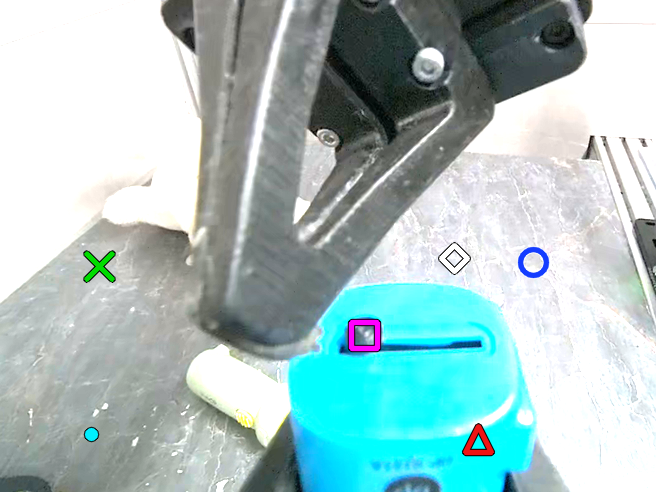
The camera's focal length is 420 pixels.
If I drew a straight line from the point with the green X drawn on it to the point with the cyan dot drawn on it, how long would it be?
22.4 cm.

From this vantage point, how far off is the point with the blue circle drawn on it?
46.6 cm.

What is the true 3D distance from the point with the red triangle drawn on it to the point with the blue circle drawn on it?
45.8 cm.

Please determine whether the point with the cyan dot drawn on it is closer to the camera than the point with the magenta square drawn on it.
No.

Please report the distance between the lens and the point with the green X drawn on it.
58.8 cm.

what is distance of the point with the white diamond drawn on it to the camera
49.2 cm.

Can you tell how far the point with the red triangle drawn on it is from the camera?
6.5 cm.

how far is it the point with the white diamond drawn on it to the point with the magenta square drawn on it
44.5 cm.

